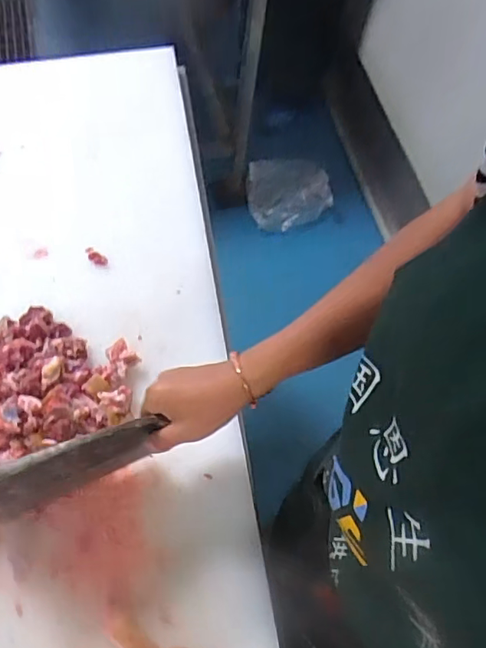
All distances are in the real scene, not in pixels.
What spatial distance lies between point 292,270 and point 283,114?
0.568m

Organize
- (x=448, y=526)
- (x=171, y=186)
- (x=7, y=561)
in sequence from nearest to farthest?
(x=448, y=526), (x=7, y=561), (x=171, y=186)

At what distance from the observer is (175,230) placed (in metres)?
0.815

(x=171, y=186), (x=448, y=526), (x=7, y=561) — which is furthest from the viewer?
(x=171, y=186)

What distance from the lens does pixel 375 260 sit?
502 mm

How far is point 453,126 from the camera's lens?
2.128 meters

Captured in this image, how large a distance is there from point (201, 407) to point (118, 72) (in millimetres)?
676

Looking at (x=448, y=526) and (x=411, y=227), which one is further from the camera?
(x=411, y=227)

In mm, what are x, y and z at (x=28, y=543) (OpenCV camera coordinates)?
(-246, 250, 509)

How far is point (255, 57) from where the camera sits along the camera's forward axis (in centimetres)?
176.4

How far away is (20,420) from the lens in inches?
22.29

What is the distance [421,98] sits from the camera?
79.52 inches

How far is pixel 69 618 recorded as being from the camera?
1.558ft

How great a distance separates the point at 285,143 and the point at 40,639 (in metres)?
1.893

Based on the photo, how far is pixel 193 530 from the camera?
1.722 feet

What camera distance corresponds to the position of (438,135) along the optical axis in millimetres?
2120

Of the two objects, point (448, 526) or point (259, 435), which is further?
point (259, 435)

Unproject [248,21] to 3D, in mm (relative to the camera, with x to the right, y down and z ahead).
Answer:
(-20, -723, 1622)

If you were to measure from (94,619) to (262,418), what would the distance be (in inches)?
11.50

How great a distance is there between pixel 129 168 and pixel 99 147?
72 mm

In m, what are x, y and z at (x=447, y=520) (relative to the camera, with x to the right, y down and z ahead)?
(0.098, 0.098, 0.251)

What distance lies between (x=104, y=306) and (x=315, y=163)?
4.662 feet

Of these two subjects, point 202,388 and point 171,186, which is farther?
point 171,186
